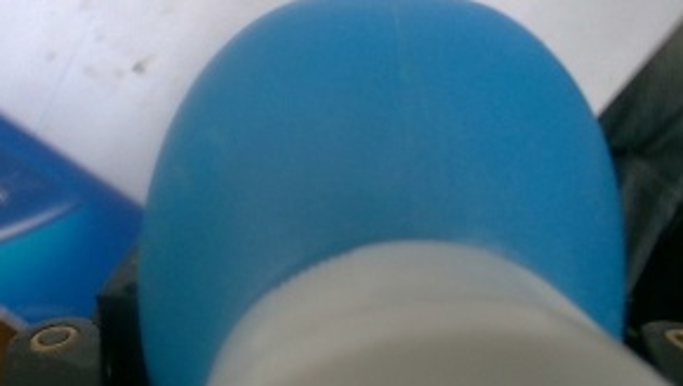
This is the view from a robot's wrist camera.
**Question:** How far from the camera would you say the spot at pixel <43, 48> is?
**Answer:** 31.5 centimetres

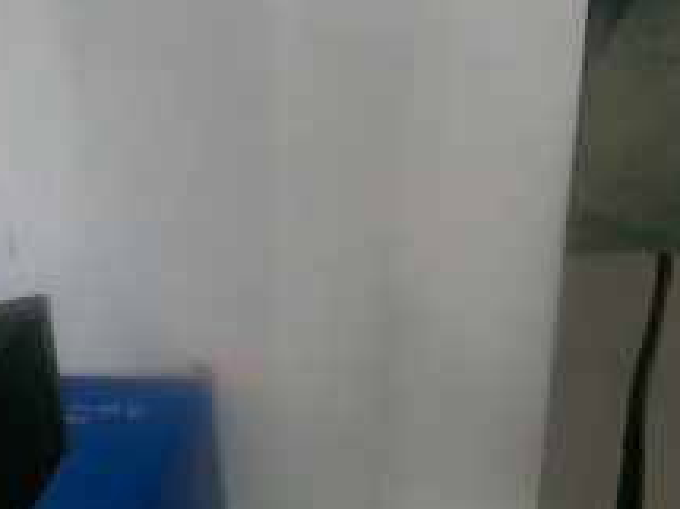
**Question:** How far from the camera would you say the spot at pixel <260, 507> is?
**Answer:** 31.0 centimetres

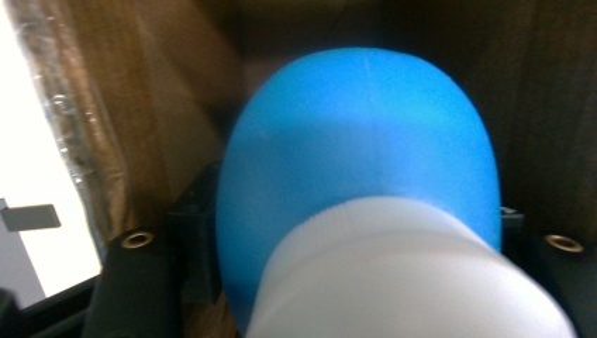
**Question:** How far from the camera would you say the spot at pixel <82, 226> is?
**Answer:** 26.1 centimetres

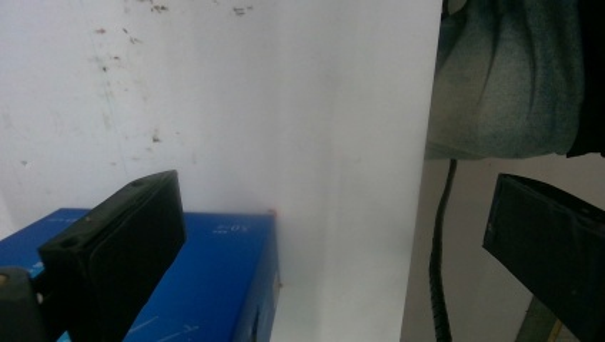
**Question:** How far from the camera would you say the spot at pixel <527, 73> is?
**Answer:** 35.0 centimetres

